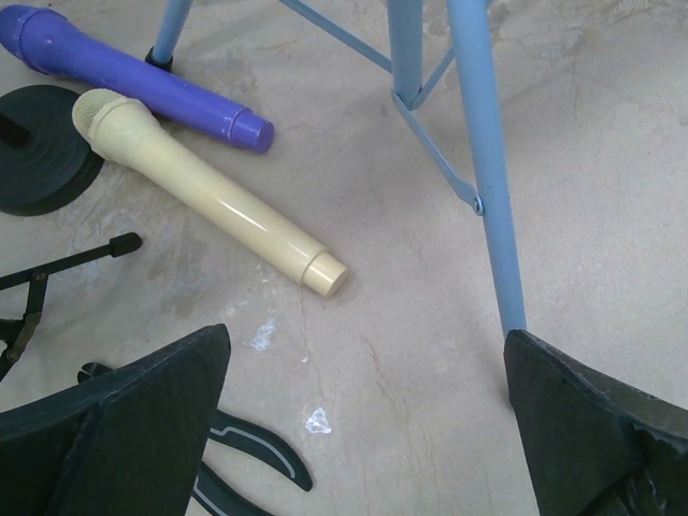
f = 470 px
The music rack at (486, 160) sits 18.5 cm from the camera.
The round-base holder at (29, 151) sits 37.7 cm from the camera.
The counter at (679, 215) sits 30.5 cm from the camera.
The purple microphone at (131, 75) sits 36.6 cm from the camera.
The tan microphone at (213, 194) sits 32.7 cm from the camera.
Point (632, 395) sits 8.6 cm from the camera.
